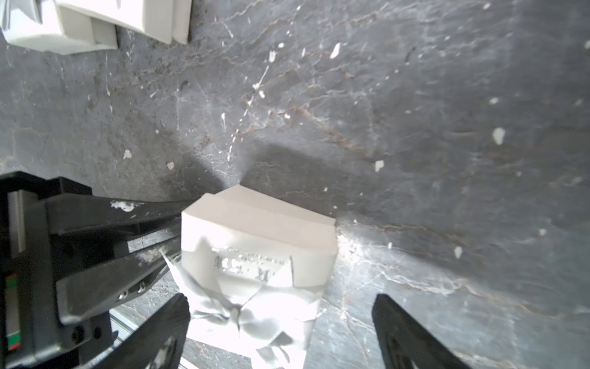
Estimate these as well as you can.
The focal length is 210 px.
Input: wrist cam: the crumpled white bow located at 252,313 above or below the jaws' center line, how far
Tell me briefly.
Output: Estimate: 1.0 centimetres down.
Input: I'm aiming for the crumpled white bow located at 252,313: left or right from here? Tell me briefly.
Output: Pretty sure it's left.
